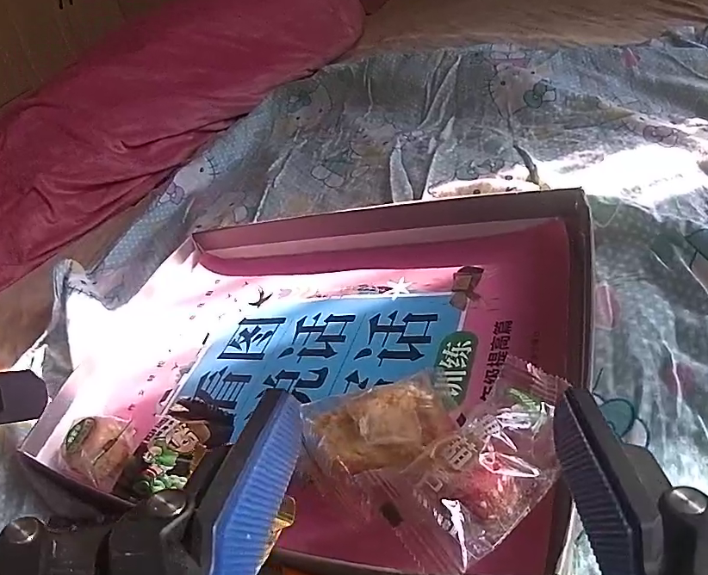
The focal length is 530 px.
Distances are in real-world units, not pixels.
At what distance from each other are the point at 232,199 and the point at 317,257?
0.20m

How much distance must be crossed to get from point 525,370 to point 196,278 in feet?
0.94

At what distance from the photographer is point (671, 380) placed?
0.630 feet

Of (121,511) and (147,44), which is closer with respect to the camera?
(121,511)

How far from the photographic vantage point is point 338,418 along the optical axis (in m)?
0.20

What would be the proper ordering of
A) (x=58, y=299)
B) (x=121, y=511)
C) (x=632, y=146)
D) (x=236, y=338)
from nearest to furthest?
1. (x=121, y=511)
2. (x=236, y=338)
3. (x=632, y=146)
4. (x=58, y=299)

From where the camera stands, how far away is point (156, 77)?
0.76 metres

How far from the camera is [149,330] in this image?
370 mm

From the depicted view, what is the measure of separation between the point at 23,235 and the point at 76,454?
498 mm

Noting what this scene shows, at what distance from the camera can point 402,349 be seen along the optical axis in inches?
10.68

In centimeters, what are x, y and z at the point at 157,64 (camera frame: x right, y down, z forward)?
(-33.2, -35.3, 76.9)

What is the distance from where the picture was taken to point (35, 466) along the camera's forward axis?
0.26m

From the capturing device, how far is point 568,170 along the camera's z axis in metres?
0.37

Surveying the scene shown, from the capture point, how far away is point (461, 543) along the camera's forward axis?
0.14 meters

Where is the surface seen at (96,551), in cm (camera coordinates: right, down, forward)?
(-4.5, 4.4, 7.3)

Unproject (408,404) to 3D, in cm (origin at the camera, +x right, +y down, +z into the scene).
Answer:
(2.1, 4.6, 20.5)

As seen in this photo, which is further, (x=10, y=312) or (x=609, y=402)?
(x=10, y=312)

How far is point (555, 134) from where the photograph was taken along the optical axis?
437mm

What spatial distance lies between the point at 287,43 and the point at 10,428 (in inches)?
32.31

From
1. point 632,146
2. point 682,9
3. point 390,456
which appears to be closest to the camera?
point 390,456

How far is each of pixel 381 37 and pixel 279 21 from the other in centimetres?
27.2

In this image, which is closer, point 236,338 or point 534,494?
point 534,494

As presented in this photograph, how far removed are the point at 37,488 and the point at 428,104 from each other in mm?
514
